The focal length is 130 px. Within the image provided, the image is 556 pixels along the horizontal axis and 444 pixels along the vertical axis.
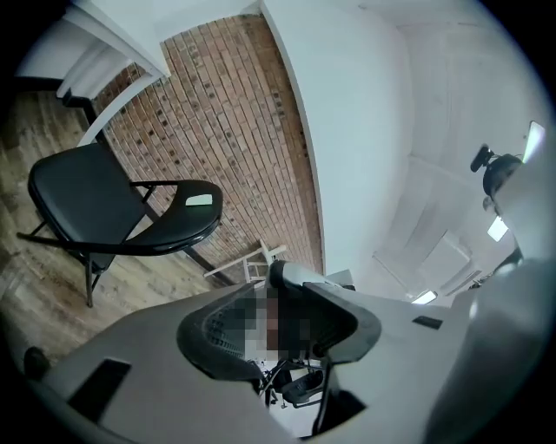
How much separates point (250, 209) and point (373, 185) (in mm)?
1387

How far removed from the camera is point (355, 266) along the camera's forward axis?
2508mm

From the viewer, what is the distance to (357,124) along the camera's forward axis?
83.4cm

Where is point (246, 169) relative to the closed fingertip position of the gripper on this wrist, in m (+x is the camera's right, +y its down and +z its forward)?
(-0.240, -0.441, 0.818)

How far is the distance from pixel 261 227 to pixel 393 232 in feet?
8.715

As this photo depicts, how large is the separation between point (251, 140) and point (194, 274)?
1283 millimetres

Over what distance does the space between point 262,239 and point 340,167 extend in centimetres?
101.9

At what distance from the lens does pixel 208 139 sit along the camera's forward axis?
72.3cm

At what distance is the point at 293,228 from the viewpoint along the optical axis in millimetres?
1430

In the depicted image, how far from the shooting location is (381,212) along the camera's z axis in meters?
1.688

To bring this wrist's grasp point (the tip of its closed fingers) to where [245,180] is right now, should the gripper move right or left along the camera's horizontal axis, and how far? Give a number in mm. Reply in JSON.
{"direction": "left", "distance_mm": 255}

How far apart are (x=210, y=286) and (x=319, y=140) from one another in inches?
66.92

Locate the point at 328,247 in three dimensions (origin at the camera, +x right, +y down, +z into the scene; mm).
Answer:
(681, 351, 1649)

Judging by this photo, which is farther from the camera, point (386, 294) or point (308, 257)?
point (386, 294)

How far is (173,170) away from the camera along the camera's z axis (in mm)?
739

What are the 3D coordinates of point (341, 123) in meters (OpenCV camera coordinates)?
(0.490, -0.745, 0.801)

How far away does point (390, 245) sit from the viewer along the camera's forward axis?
2303 millimetres

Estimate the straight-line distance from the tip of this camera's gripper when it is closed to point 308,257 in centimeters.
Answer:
188.1

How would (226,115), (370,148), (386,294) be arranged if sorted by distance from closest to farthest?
(226,115) < (370,148) < (386,294)

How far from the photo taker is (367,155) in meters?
1.041

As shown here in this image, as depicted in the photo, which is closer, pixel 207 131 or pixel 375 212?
pixel 207 131

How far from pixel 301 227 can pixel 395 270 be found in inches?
102.74

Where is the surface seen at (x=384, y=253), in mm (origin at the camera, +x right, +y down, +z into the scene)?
(2473, 754, 2493)

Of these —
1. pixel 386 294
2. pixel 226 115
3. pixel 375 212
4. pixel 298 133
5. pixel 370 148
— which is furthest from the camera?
pixel 386 294

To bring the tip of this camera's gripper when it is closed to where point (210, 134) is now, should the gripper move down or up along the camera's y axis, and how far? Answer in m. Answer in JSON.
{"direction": "up", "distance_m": 0.621}

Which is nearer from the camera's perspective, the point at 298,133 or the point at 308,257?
the point at 298,133

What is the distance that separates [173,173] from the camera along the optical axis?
0.751 meters
